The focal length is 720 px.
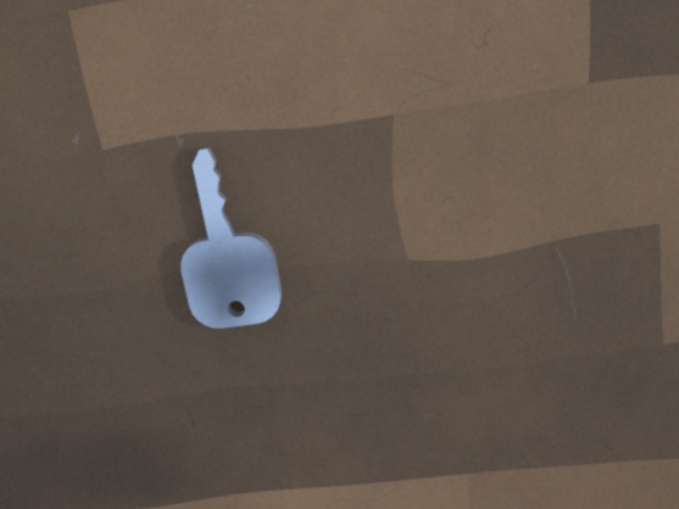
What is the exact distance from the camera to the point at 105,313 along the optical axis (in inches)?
6.69

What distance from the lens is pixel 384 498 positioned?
0.18 meters

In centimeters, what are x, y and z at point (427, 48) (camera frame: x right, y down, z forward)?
(1.8, -4.3, 15.0)

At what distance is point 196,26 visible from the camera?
15.0 centimetres

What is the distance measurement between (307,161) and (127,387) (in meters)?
0.07

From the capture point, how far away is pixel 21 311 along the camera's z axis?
171 millimetres

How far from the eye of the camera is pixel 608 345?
168 millimetres

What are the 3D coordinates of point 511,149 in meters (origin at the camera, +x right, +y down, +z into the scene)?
(0.037, -0.023, 0.155)

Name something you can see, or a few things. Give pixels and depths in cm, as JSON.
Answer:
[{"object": "key", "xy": [227, 262], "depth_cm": 16.1}]

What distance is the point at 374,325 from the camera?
16.9 cm

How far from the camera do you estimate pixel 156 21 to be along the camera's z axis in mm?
150

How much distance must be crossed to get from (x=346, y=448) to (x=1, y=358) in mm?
87

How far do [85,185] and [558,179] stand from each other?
0.10 metres

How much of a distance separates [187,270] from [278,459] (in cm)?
5.5

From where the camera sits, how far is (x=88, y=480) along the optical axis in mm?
184
